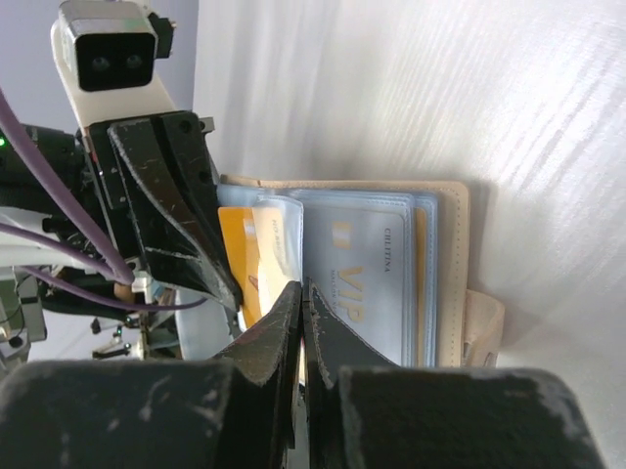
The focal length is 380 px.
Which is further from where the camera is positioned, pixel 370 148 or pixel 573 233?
pixel 370 148

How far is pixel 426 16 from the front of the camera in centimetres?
15.9

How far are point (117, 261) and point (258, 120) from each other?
191mm

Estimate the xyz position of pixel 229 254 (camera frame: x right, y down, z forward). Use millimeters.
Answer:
(-43, 9, 200)

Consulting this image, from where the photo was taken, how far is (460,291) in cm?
14.2

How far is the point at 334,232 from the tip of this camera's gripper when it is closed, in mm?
27

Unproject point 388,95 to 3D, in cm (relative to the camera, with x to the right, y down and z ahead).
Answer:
(3.7, -6.9, 18.5)

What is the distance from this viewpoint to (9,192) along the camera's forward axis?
25.6 centimetres

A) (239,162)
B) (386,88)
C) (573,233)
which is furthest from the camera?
(239,162)

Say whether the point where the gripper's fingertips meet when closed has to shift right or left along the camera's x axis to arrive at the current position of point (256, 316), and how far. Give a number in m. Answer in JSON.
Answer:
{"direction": "left", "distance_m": 0.025}

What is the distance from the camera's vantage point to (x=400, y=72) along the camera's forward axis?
0.176 meters

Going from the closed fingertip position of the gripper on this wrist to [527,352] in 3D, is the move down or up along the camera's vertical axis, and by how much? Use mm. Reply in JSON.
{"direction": "down", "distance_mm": 18}

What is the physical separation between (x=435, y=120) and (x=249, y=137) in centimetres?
25.5

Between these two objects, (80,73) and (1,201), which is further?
(1,201)

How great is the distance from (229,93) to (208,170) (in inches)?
9.62

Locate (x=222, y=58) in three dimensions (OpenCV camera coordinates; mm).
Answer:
(-109, -216, 458)

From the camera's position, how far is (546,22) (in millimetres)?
115

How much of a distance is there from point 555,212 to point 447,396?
108 mm

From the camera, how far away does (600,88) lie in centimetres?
10.3

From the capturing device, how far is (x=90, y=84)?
8.37 inches

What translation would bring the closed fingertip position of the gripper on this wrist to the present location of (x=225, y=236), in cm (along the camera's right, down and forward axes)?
(-4.1, -2.1, 4.9)

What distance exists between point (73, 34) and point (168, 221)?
10.6 centimetres

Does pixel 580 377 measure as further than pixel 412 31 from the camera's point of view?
No

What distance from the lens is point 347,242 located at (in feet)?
0.508

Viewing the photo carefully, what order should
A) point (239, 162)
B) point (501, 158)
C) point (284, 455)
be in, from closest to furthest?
point (284, 455), point (501, 158), point (239, 162)

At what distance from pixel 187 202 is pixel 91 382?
0.201 m

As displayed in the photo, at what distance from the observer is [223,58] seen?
0.453 metres
